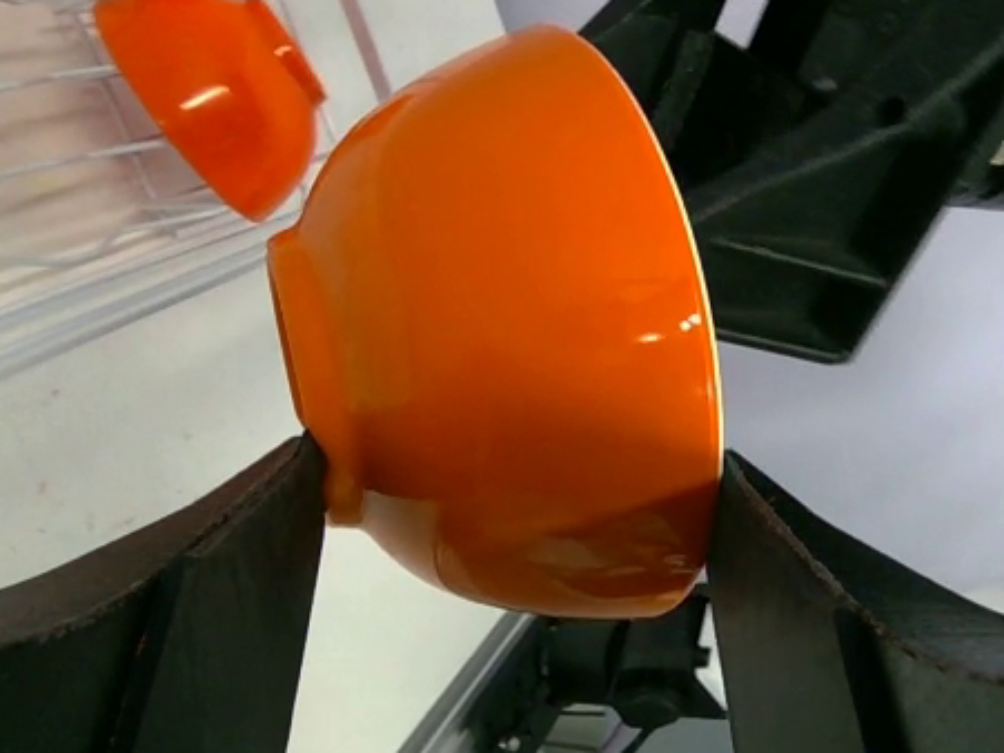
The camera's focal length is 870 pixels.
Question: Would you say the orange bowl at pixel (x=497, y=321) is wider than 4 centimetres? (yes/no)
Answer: yes

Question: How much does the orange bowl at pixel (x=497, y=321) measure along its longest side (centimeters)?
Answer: Somewhere around 9.4 centimetres.

